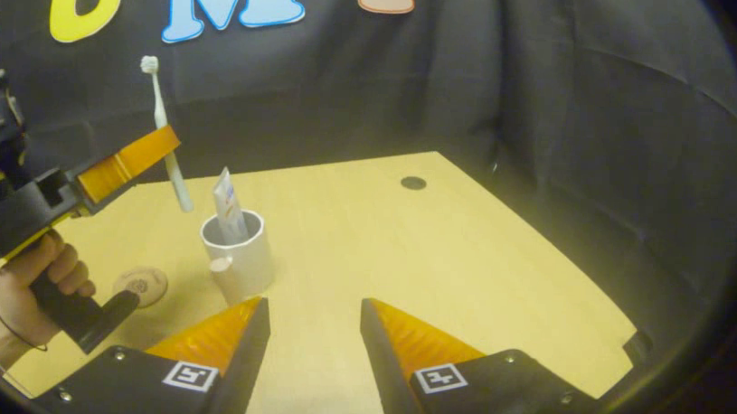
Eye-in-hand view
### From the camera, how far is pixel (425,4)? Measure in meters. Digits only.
0.552

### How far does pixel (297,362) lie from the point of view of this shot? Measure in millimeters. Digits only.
251

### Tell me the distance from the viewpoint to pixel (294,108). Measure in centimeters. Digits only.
62.4

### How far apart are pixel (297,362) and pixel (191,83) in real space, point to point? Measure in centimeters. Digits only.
65.7

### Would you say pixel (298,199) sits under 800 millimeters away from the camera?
Yes.

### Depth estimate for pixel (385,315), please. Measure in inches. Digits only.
5.3

